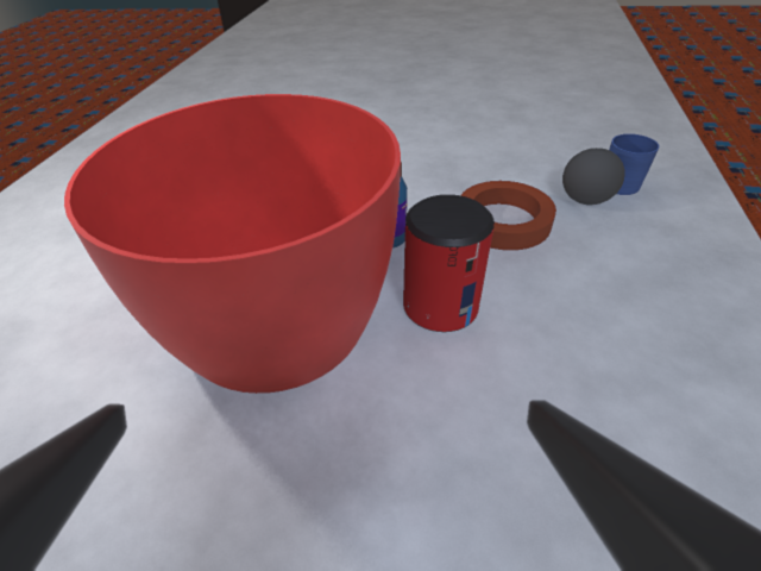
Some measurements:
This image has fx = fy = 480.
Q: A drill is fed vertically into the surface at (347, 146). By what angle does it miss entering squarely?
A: 87°
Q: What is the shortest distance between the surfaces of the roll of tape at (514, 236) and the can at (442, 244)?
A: 3.0 inches
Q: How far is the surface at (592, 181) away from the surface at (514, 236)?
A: 4.7 inches
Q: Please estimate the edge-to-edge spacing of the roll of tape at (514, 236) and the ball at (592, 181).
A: 1.1 inches
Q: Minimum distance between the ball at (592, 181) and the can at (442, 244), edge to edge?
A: 7.8 inches
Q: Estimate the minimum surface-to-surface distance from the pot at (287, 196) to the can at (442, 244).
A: 0.4 inches
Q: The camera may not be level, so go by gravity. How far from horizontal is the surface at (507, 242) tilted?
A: 90°
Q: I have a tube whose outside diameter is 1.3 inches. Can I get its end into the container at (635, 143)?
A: yes
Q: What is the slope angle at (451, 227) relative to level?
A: 0°
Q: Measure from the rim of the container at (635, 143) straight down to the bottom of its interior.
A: 2.2 inches
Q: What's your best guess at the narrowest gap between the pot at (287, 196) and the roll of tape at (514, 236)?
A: 5.4 inches
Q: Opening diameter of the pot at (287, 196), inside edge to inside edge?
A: 9.4 inches
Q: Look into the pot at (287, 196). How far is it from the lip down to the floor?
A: 6.6 inches
